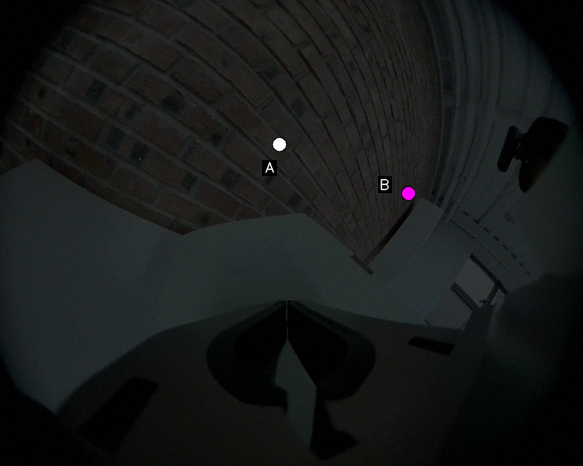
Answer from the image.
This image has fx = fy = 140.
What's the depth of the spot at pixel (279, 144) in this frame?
29.4 cm

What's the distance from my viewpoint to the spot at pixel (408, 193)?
94.3 cm

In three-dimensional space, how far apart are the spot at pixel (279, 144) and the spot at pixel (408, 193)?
124.0 cm

